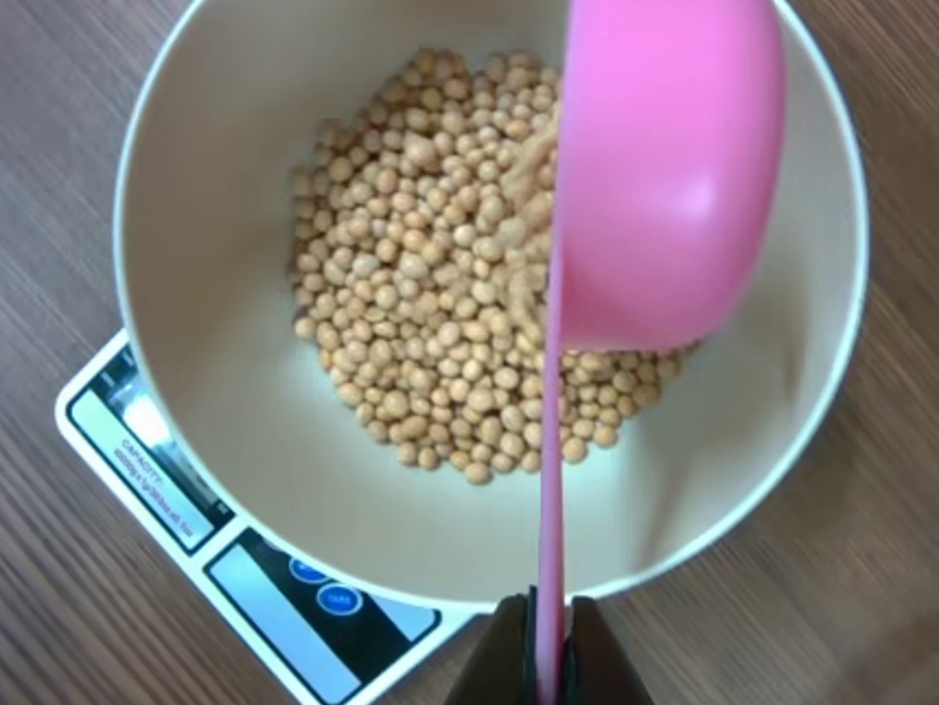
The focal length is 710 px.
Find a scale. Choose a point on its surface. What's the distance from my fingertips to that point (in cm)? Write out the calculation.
Where the fingertips would meet: pixel (549, 631), depth ≈ 9.5 cm
Scale: pixel (331, 636), depth ≈ 24.2 cm
Forward = object depth − fingertip depth = 24.2 − 9.5 = 14.7 cm
Right of the fingertips ≈ -7.5 cm
Down from the fingertips ≈ 5.6 cm
Distance = √(forward² + right² + down²) = √(14.7² + (-7.5)² + 5.6²) = 17.4 cm
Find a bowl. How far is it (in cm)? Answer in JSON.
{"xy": [283, 51], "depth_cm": 17.9}
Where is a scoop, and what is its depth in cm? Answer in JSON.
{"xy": [673, 121], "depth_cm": 10.2}
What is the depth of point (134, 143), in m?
0.16
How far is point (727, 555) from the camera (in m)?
0.26
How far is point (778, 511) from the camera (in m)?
0.26
